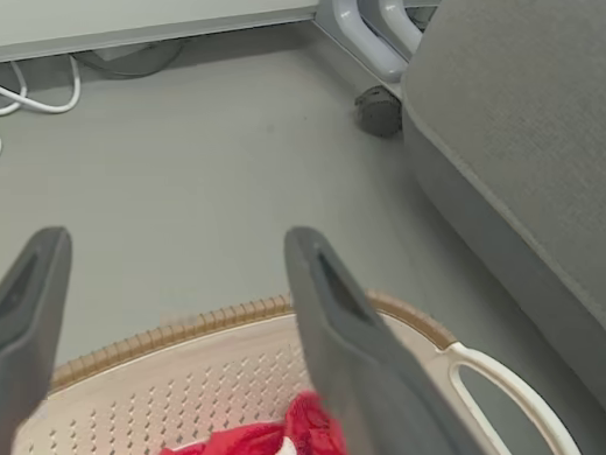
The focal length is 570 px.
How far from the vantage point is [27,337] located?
0.254 ft

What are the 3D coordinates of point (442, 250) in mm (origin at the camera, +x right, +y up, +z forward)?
(144, -23, 637)

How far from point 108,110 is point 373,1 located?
1.280 feet

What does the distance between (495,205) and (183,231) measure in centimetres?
28.1

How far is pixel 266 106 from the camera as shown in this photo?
2.362ft

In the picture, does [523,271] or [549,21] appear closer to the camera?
[549,21]

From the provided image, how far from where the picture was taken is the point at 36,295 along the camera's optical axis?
0.085 m

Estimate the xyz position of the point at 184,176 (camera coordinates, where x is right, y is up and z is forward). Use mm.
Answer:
(-128, 55, 605)

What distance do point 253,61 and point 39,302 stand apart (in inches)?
28.94

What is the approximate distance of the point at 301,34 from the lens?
2.784ft

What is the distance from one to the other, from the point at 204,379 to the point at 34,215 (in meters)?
0.275

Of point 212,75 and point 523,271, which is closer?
point 523,271

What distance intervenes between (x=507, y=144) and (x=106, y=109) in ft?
1.403

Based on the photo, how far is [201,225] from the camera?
566mm

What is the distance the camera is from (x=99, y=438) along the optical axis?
33.5 centimetres

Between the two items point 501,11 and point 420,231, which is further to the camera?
point 420,231

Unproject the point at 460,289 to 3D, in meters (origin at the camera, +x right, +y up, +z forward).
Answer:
(0.154, -0.062, 0.605)

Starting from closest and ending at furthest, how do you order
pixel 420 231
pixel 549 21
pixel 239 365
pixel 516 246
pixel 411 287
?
pixel 239 365, pixel 549 21, pixel 516 246, pixel 411 287, pixel 420 231

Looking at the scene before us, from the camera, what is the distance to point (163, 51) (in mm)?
719

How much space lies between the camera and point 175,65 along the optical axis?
0.729 meters

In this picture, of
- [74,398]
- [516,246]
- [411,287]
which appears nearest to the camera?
[74,398]

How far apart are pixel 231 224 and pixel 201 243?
4.2cm

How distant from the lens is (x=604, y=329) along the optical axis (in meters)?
0.454
